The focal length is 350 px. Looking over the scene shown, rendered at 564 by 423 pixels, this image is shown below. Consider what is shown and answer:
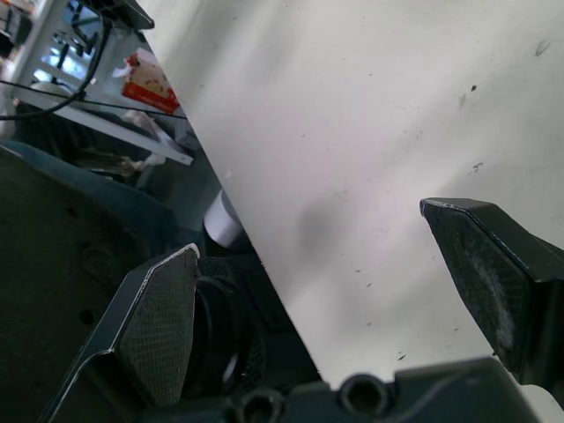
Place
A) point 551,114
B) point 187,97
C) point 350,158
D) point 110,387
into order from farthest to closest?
point 187,97
point 350,158
point 551,114
point 110,387

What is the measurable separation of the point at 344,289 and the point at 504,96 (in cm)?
9.6

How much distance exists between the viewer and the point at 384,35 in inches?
6.38

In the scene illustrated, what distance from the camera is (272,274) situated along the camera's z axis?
0.18m

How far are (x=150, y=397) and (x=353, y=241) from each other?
10.3cm

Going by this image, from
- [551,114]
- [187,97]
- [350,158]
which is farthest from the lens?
[187,97]

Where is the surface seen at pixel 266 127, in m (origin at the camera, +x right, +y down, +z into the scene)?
(-0.009, -0.049, 0.205)

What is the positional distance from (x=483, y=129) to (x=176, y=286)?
4.67 inches

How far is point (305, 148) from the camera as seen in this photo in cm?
18.0

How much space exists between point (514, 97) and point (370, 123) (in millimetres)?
55

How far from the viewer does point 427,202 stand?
101mm

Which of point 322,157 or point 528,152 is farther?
point 322,157

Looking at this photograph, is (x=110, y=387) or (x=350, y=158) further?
(x=350, y=158)

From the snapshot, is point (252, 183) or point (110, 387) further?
point (252, 183)

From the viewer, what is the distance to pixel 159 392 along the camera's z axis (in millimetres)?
70

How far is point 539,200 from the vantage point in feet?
0.36

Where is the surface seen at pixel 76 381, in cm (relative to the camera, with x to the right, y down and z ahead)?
(-3.5, 2.9, 5.7)

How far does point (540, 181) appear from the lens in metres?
0.11

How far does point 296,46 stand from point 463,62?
9.7 cm

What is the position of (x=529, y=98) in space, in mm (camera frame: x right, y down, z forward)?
(85, -38, 117)

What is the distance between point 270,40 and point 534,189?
0.17 m

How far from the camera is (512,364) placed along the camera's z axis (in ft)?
0.23

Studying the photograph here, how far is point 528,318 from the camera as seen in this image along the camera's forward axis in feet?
0.21
